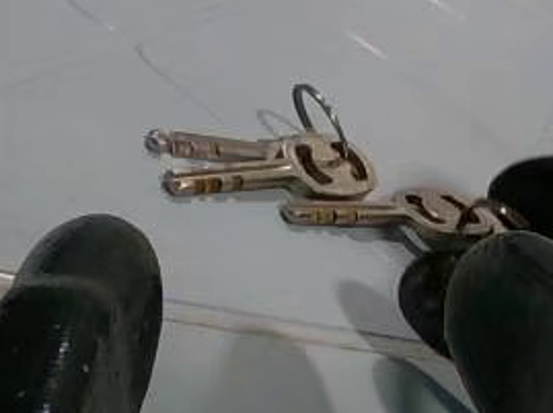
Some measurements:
Seen from the camera, the spot at x=424, y=319 lies at a depth of 16 cm.
distance from the spot at x=17, y=23 to the spot at x=358, y=329 is roughly 11 cm
Measured from the camera, the closer of the spot at x=358, y=329 and the spot at x=132, y=23 is the spot at x=358, y=329.
The spot at x=387, y=247 lies at roughly 18 cm from the camera.
Of the spot at x=17, y=23 and the spot at x=344, y=292, the camera is closer to the spot at x=344, y=292.
Looking through the camera, the spot at x=64, y=68 is about 19 cm away.
The spot at x=64, y=68 and the spot at x=344, y=292 sit about 8 cm from each other.
As the crow flies, the spot at x=132, y=23 to the spot at x=424, y=319 is 12 cm.
